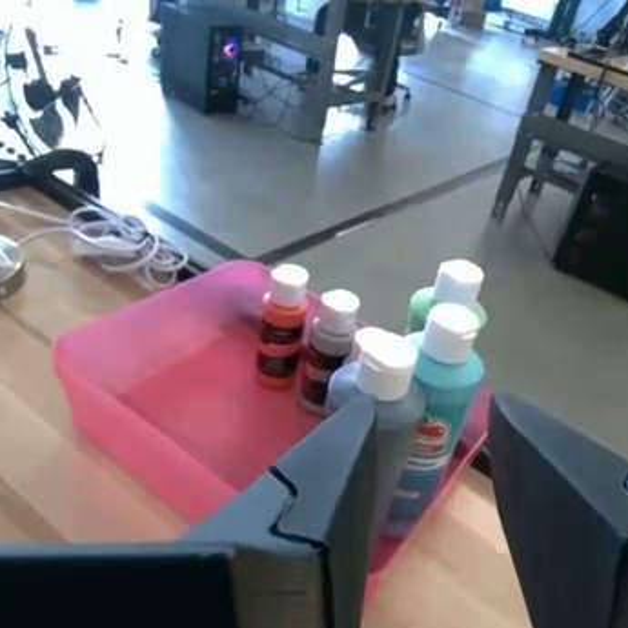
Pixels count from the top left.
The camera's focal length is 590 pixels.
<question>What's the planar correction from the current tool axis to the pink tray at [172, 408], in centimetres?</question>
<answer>Move 17.2 cm to the left and 15.8 cm down.</answer>
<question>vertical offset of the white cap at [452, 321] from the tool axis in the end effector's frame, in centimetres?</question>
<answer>It's 5.4 cm down in the gripper's frame.</answer>
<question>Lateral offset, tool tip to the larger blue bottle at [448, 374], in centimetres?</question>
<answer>I'd say 2.0 cm to the right.</answer>
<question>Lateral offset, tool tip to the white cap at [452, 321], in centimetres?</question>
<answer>I'd say 2.2 cm to the right.</answer>
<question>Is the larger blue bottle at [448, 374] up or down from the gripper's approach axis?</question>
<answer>The gripper should go down.</answer>
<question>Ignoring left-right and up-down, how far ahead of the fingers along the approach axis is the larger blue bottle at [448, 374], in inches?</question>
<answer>Estimated 7.5 in.</answer>
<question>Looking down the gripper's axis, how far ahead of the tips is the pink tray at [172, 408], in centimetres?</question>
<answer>The pink tray at [172, 408] is 29.0 cm ahead.</answer>
